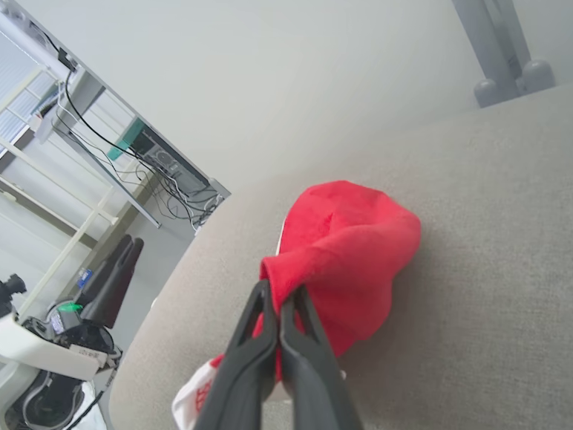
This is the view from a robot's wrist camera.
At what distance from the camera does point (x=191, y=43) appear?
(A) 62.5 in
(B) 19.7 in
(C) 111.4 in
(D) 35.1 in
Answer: D
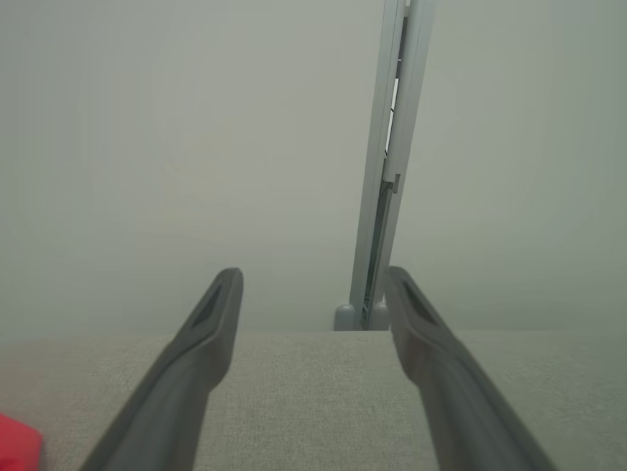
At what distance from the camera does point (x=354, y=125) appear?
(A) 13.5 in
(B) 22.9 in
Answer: B
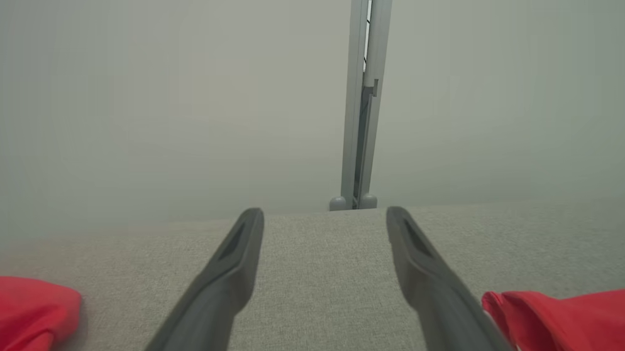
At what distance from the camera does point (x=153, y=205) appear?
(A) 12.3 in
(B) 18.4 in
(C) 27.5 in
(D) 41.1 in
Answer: C
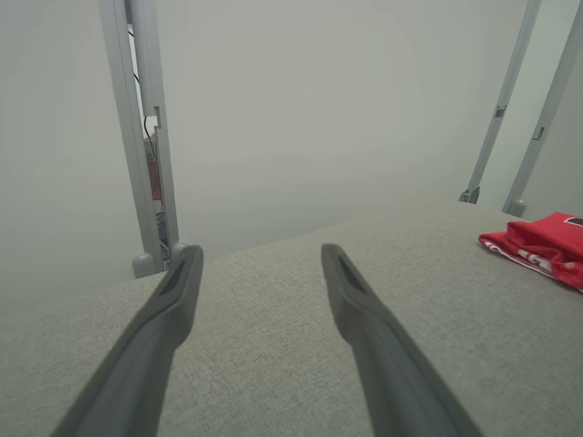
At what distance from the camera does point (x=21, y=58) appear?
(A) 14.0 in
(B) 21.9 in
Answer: A
